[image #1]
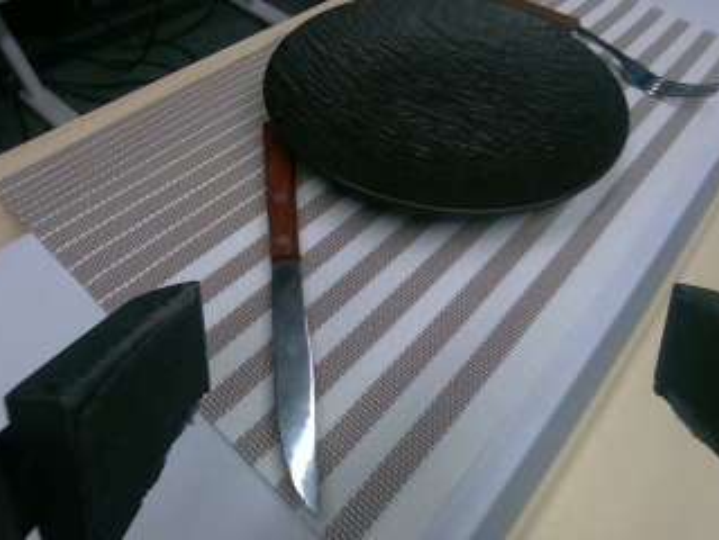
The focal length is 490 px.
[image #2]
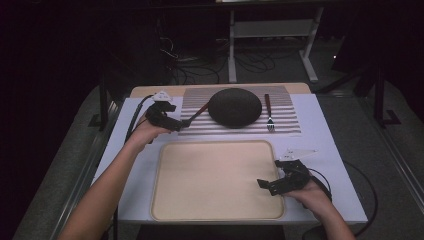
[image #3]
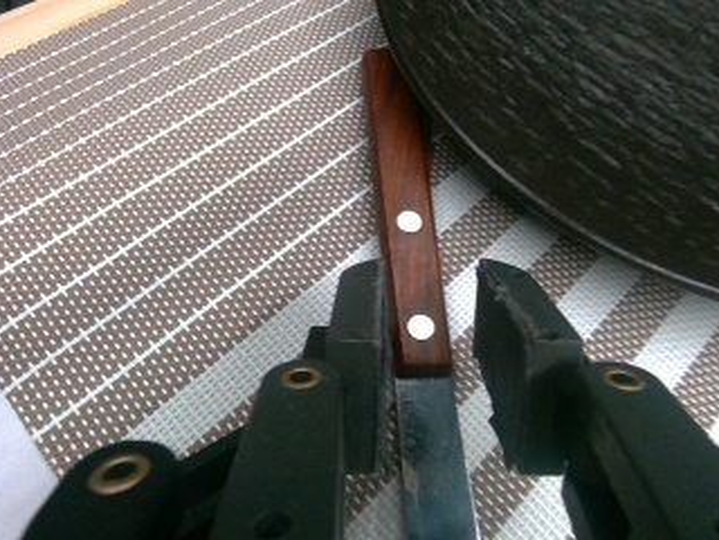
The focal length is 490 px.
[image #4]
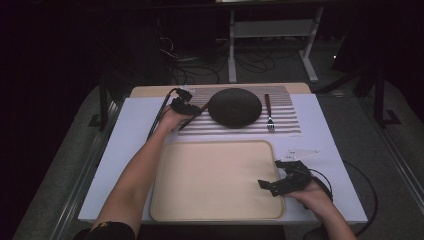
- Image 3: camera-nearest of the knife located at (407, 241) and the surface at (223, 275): knife located at (407, 241)
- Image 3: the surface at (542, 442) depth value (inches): 3
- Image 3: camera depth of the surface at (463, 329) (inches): 5
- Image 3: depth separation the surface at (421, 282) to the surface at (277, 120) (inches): 2
